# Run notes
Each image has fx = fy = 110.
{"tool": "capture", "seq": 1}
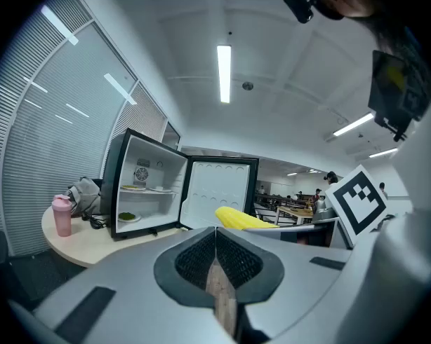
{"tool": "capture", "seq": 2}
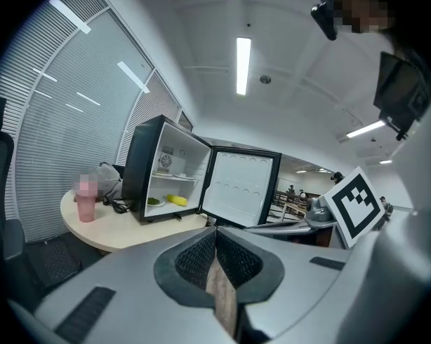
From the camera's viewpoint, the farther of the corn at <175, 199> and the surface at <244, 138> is the surface at <244, 138>.
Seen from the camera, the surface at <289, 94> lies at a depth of 7.1 ft.
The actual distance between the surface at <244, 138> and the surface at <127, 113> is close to 8.8 ft.
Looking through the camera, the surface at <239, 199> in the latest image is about 1.9 ft away.
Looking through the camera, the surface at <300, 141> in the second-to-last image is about 9.0 ft away.
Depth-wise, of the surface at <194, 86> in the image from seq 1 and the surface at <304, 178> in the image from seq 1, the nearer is the surface at <194, 86> in the image from seq 1.
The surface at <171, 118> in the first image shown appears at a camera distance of 7.7 ft.
